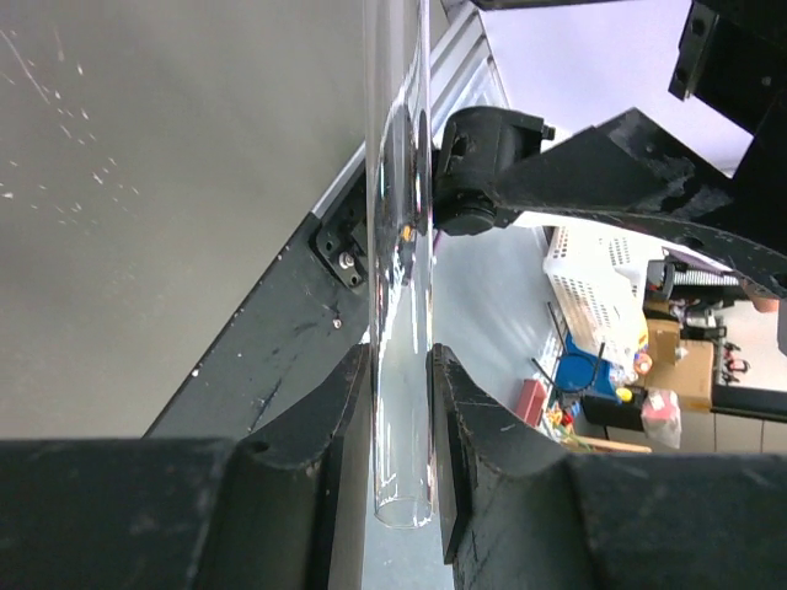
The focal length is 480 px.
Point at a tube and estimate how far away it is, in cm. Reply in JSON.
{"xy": [395, 23], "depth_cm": 12.1}
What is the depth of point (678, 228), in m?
0.178
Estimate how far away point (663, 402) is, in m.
3.707
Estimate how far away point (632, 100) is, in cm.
61.5
